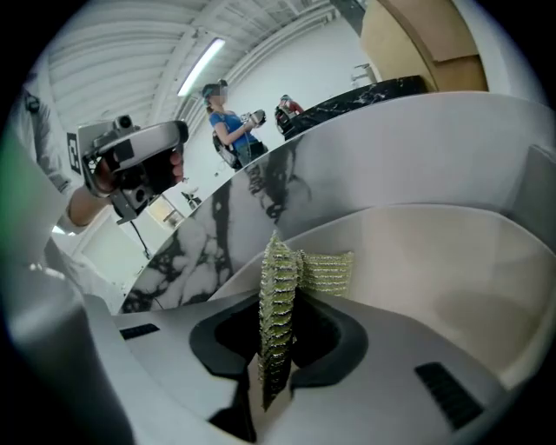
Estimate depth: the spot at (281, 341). About 73 mm.
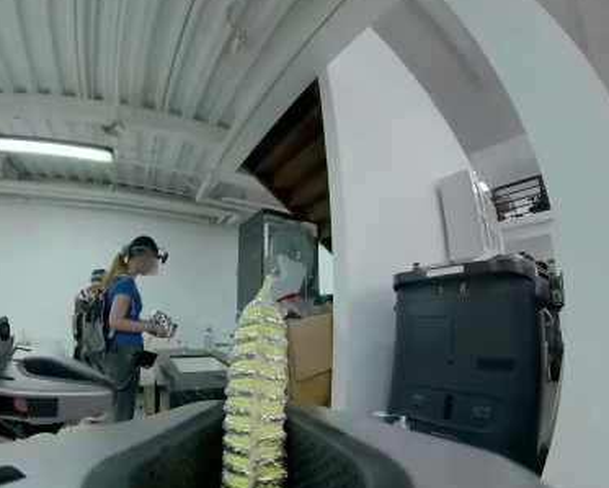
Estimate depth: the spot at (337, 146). About 1362 mm.
